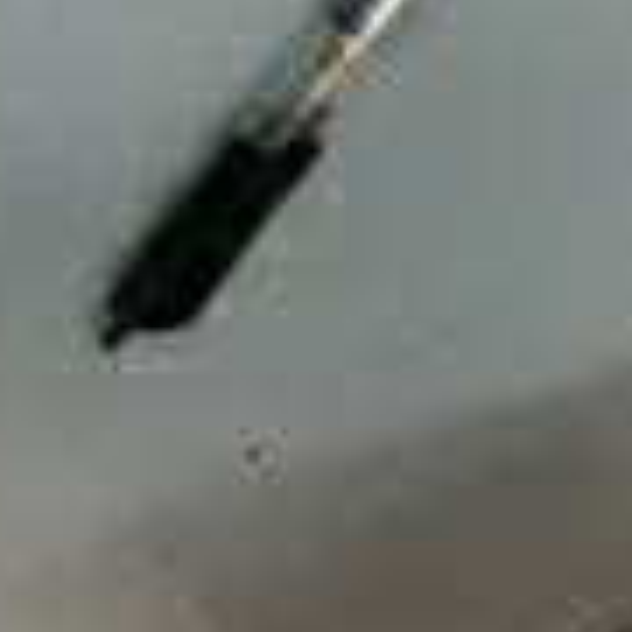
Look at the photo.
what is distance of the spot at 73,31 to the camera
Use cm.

19.2 centimetres

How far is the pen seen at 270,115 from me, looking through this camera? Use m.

0.192 metres

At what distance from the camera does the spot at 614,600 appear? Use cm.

24.9 centimetres

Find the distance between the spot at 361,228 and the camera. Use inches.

8.2 inches

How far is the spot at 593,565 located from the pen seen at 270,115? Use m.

0.130 metres

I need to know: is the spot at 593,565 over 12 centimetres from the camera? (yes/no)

yes

